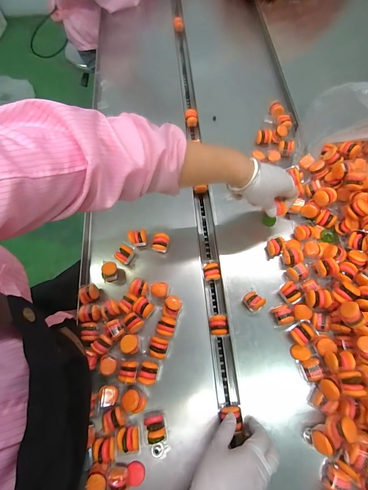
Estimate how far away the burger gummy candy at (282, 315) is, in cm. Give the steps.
Edge pixels: (273, 318), (292, 311)
Actual size ≈ 3.7 cm
Size in the image = sqrt((292 - 273)^2 + (318 - 311)^2) = 20 px
Focal length ≈ 260 px
Distance from the camera = focal length * actual size / size in the image = 260 * 3.7 / 20 = 48.1 cm
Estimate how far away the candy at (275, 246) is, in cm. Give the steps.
Edge pixels: (273, 238), (273, 257)
Actual size ≈ 3.7 cm
Size in the image = 257 - 238 = 19 px
Distance from the camera = focal length * actual size / size in the image = 260 * 3.7 / 19 = 50.6 cm
